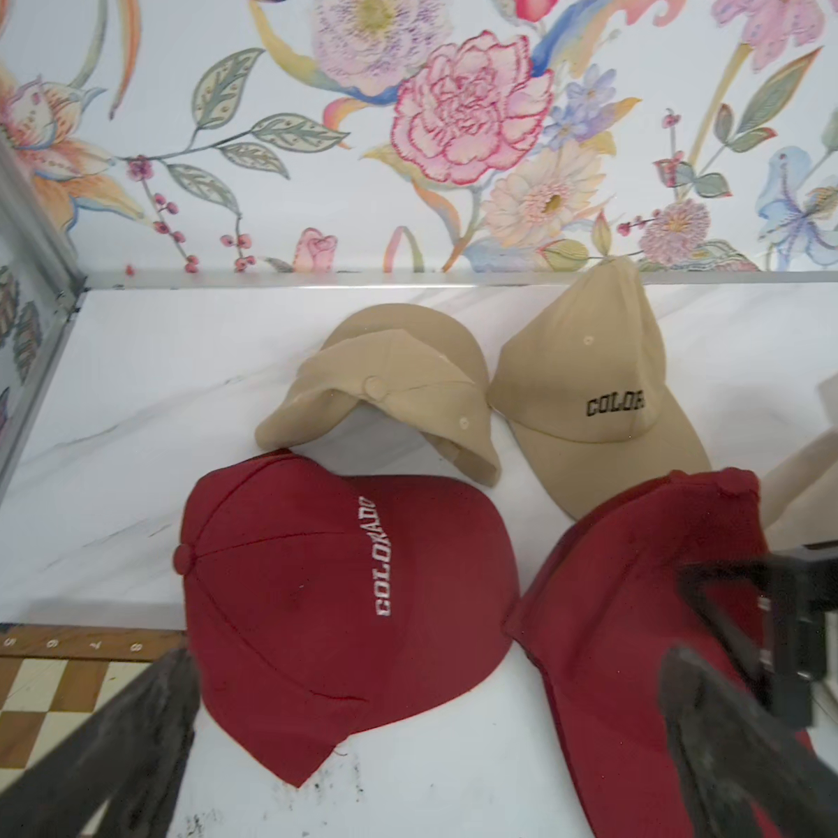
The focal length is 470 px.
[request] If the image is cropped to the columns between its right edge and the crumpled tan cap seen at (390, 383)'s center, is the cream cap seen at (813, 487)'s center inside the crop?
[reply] yes
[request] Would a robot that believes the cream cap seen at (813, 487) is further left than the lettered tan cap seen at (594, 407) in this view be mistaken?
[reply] yes
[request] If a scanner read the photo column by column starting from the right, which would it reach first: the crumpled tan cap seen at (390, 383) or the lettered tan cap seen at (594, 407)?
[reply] the lettered tan cap
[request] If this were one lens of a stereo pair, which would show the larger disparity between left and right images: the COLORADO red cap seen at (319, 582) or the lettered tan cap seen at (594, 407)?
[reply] the COLORADO red cap
